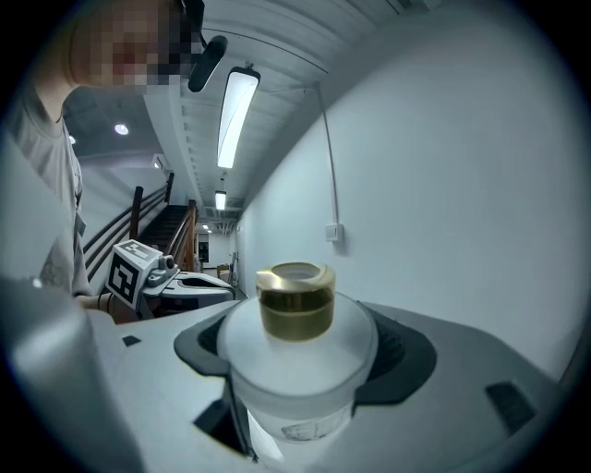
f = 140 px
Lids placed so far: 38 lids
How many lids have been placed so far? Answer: 38 lids
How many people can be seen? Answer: One person
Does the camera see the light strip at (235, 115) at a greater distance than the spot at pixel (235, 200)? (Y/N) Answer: N
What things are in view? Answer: A person, a staircase, ceiling lights, a white wall with a small box on it, a device with a black and white marker, and a gold ring-shaped object on a round whitish lid.
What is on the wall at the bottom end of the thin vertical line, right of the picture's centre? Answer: It is a small pale box that looks like a wall switch or socket.
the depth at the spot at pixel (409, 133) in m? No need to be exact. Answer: Somewhere near 0.4m.
